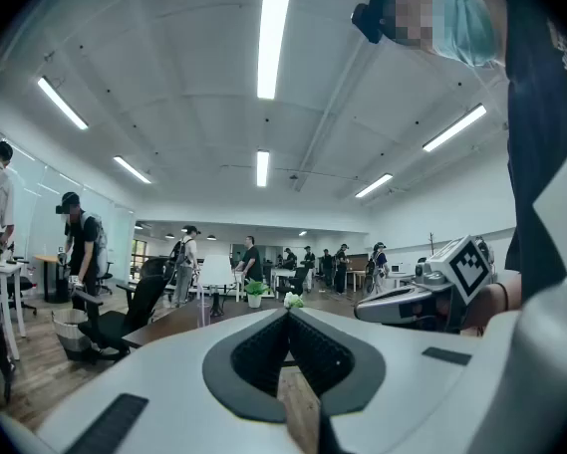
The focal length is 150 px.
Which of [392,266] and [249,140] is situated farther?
[392,266]

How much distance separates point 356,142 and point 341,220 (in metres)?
2.60

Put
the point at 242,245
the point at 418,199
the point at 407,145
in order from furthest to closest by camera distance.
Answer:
1. the point at 242,245
2. the point at 418,199
3. the point at 407,145

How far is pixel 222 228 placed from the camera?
5.80 meters

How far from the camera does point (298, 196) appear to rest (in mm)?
4802

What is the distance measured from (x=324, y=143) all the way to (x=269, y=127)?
45.97 inches

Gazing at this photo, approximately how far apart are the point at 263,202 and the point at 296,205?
1.03 m

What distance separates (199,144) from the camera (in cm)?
324.6

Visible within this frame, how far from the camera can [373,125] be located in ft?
7.59

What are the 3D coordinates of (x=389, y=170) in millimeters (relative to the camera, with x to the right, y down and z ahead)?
(2769, -1517, 3387)

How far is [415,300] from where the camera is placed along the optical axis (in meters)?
0.14

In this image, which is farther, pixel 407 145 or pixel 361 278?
pixel 361 278

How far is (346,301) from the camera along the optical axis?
3759 mm

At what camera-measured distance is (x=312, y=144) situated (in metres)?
2.97

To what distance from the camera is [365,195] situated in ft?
15.66

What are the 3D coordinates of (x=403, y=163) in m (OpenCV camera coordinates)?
(2.924, -1.596, 2.999)

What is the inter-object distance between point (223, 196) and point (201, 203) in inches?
27.93

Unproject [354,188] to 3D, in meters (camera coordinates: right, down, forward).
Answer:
(2.198, -1.216, 4.394)

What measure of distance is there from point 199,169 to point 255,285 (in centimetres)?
432.8

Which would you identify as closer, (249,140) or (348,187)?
(249,140)

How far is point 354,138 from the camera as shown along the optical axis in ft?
8.99

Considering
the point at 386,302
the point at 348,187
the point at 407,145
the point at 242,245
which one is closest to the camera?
the point at 386,302

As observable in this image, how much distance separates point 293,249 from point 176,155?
482.5 cm
